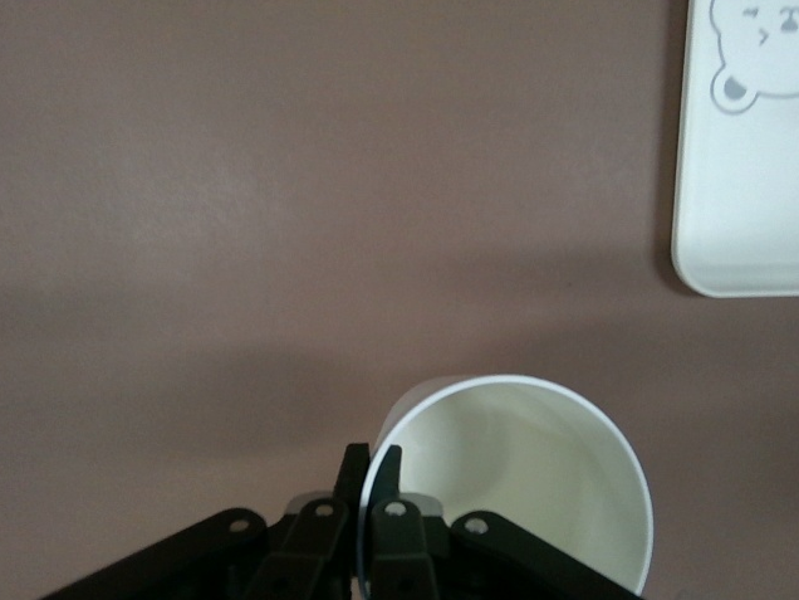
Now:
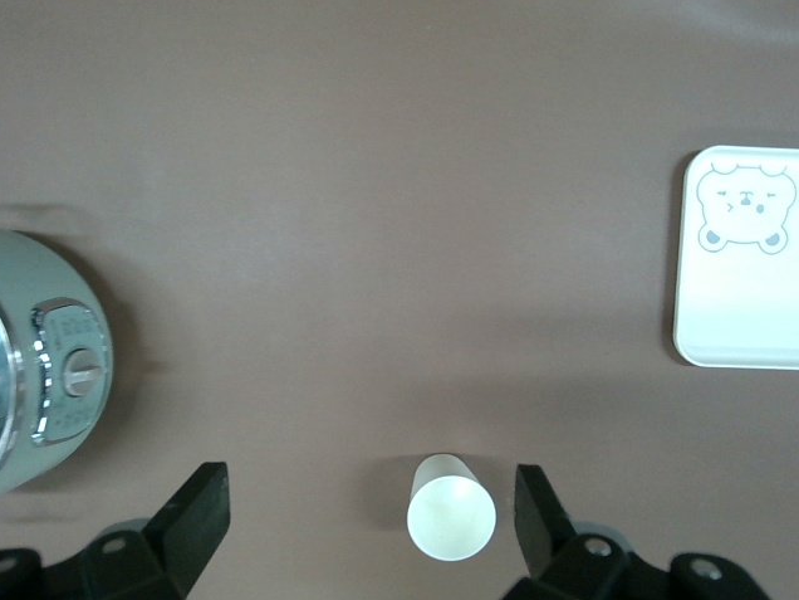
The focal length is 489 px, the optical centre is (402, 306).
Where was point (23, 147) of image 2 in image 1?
out of view
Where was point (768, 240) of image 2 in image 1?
out of view
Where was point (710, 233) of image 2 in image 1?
[730, 82]
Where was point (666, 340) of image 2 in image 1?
[661, 260]
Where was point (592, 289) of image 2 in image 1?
[544, 186]
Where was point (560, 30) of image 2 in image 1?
out of view
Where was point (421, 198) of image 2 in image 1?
[254, 45]
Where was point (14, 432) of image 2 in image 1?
out of view
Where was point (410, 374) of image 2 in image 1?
[263, 336]
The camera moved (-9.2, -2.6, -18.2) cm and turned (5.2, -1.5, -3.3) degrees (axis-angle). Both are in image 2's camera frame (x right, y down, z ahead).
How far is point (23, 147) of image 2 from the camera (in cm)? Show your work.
In image 1: out of view, so can't triangulate
Estimated depth ≈ 47.6 cm
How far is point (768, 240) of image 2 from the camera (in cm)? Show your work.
In image 1: out of view, so can't triangulate
Estimated depth ≈ 49.4 cm
